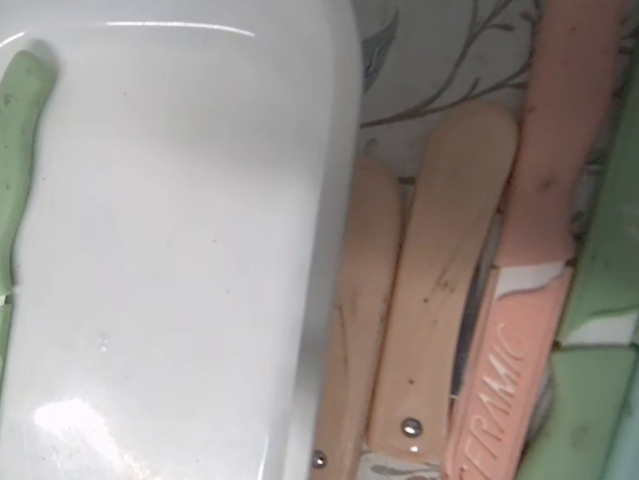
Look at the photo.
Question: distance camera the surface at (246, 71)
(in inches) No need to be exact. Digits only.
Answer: 8

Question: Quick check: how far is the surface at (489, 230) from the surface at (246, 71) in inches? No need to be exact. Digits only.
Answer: 3

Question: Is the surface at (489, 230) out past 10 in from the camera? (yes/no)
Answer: no

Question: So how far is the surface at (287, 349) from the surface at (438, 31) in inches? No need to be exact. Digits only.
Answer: 4

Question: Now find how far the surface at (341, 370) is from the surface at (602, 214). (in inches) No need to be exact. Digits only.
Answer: 3

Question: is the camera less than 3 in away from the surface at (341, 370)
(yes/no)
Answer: no

